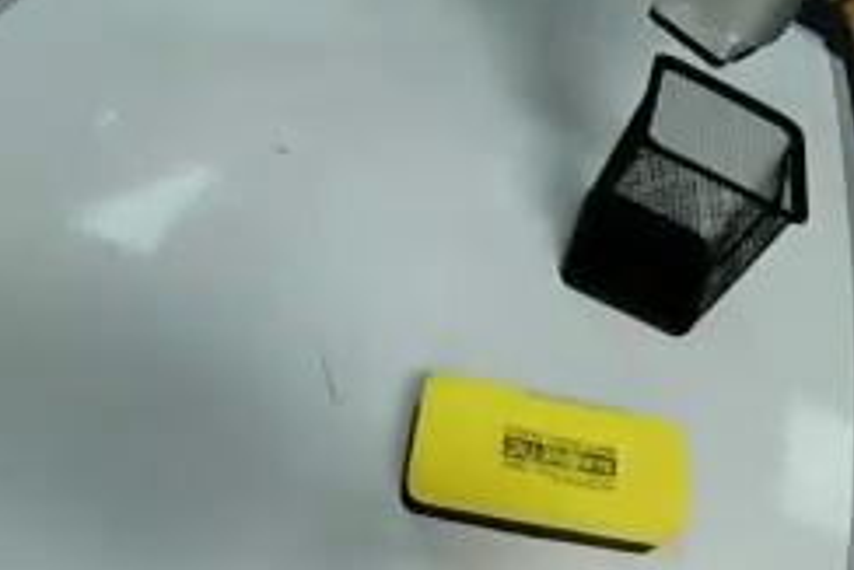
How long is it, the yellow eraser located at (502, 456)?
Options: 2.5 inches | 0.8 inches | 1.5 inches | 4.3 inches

4.3 inches

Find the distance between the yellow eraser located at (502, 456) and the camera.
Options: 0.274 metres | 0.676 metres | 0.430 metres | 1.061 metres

0.274 metres

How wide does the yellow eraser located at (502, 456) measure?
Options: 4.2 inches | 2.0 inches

2.0 inches

